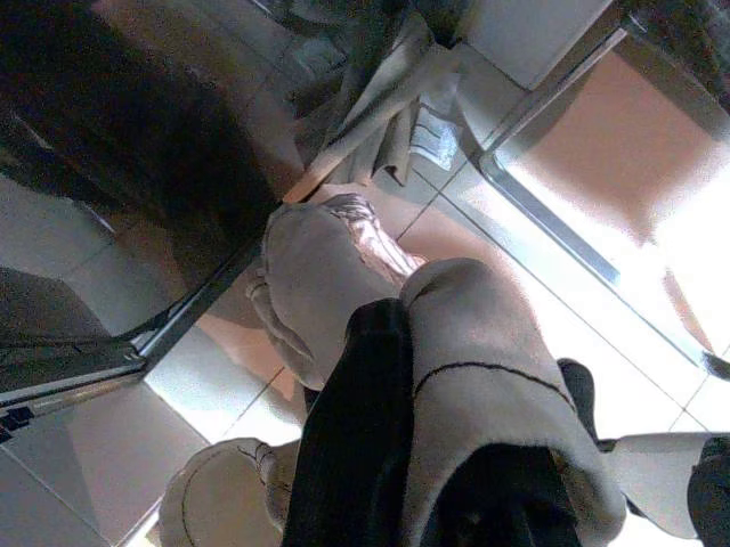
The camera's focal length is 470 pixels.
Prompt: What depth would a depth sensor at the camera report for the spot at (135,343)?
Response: 61.6 centimeters.

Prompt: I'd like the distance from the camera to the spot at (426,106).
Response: 70.0 centimeters.

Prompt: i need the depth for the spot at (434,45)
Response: 70.1 centimeters.

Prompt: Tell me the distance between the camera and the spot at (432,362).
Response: 6.6 centimeters.

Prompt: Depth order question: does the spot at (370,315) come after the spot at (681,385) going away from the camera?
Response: Nope.

